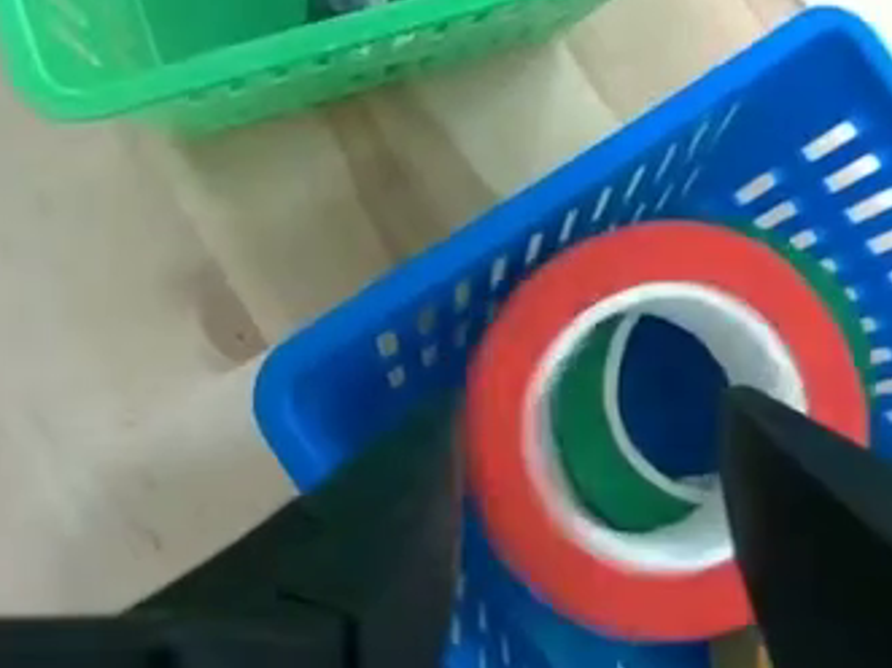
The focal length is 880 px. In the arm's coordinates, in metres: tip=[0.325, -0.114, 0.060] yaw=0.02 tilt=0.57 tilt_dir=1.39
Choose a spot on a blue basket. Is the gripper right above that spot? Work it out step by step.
Blue basket: at (852, 76)
Where the gripper would land: (592, 442)
Gap right in the picture: about 0.037 m
Gap up in the picture: about 0.052 m
Picture right, in the arm's axes = (cos(yaw), sin(yaw)) = (cos(0.02), sin(0.02)) = (1.000, 0.020)
Picture up, in the arm's axes = (-sin(yaw), cos(yaw)) = (-0.020, 1.000)
Move = gap right * picture right + gap up * picture up = 0.037 * (1.000, 0.020) + 0.052 * (-0.020, 1.000) = (0.036, 0.053) m
New position = tip + move = (0.325, -0.114) + (0.036, 0.053) = (0.361, -0.061) m
Distance to move = sqrt(0.036^2 + 0.053^2) = 0.064 m
Lined up (within 0.02 m)? 0.064 >= 0.02, so no
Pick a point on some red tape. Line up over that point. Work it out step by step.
Red tape: at (586, 561)
Where the gripper would land: (592, 442)
Gap right in the picture: about -0.003 m
Gap up in the picture: about -0.015 m
Picture right, in the arm's axes = (cos(yaw), sin(yaw)) = (cos(0.02), sin(0.02)) = (1.000, 0.020)
Picture up, in the arm's axes = (-sin(yaw), cos(yaw)) = (-0.020, 1.000)
Move = gap right * picture right + gap up * picture up = -0.003 * (1.000, 0.020) + (-0.015) * (-0.020, 1.000) = (-0.003, -0.015) m
New position = tip + move = (0.325, -0.114) + (-0.003, -0.015) = (0.322, -0.129) m
Distance to move = sqrt((-0.003)^2 + (-0.015)^2) = 0.015 m
Lined up before moving (within 0.02 m)? 0.015 < 0.02, so yes
